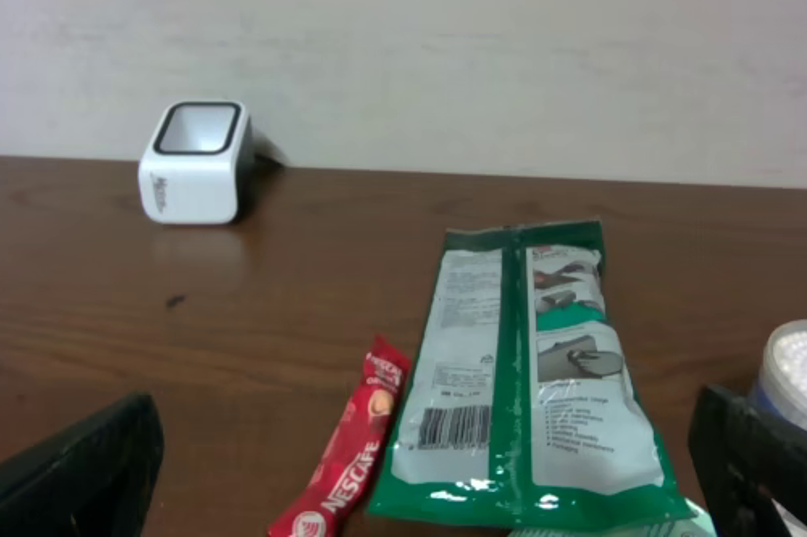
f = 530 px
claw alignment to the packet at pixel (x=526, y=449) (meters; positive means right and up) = 0.052, -0.121
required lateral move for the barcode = right
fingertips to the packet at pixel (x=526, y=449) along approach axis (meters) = 0.115
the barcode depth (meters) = 0.271
